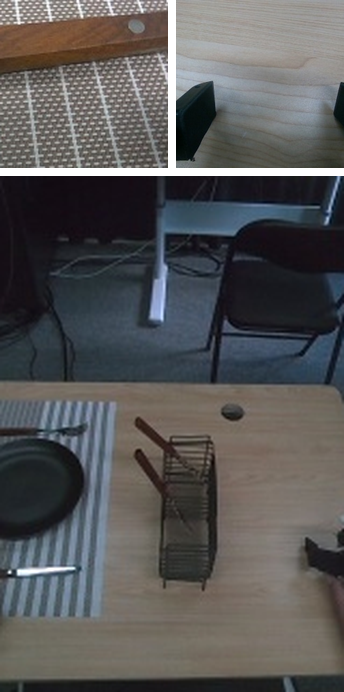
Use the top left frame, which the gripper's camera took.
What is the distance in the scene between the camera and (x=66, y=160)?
3.72 inches

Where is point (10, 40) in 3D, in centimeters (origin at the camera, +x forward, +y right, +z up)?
(9.6, -2.4, 1.5)

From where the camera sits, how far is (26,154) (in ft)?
0.302

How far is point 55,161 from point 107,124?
0.022m

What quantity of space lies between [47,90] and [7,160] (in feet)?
0.092

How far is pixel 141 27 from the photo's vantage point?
0.366 ft

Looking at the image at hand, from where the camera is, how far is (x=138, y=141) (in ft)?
0.340

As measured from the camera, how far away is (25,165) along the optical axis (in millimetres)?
90

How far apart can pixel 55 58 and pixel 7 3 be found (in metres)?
0.036

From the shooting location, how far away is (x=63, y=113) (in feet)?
0.333

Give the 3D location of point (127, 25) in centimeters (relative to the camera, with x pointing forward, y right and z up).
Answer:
(11.0, 1.4, 2.1)

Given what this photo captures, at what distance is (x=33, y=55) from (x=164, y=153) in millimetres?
53

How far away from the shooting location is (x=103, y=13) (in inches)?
4.95

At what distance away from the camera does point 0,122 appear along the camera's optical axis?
3.72 inches

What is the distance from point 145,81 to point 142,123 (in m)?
0.017

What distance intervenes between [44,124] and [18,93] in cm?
1.4

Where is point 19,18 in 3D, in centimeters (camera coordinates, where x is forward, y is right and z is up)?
(11.5, -2.5, 2.6)

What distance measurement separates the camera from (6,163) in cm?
8.9
